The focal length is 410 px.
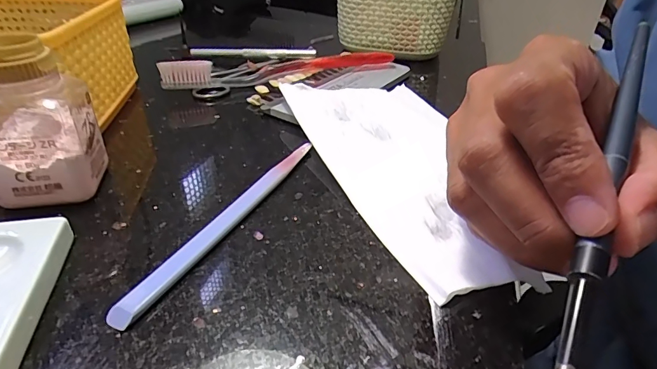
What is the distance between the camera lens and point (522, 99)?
11.6 cm

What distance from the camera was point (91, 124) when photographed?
0.195m

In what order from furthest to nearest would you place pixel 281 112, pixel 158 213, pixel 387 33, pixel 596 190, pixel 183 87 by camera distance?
pixel 387 33 → pixel 183 87 → pixel 281 112 → pixel 158 213 → pixel 596 190

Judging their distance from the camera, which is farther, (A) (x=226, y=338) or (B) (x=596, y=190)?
(A) (x=226, y=338)

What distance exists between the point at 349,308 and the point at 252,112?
18.6cm

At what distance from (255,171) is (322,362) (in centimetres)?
11.9

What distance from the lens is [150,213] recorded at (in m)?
0.189

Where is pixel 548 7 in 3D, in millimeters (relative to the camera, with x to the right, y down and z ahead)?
(552, -444, 1028)

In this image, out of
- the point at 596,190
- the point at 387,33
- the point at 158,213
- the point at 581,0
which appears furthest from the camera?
the point at 581,0

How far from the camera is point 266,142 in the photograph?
250 mm

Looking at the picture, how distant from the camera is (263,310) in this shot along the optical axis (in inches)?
5.73

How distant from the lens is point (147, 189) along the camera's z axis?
0.205 meters

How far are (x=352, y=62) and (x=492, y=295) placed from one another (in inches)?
9.49

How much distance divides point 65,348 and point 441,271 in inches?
5.14

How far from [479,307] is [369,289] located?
0.040 meters

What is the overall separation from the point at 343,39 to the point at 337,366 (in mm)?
341

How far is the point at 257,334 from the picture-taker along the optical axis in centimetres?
13.7

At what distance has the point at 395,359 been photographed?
13.2 cm

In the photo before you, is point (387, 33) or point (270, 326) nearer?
point (270, 326)

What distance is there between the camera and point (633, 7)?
28.8 centimetres

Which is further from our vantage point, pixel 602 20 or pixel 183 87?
pixel 602 20

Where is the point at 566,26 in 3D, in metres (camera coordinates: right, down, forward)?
(0.624, -0.413, 1.076)

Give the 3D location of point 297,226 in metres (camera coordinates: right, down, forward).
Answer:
(-0.014, 0.019, 0.186)
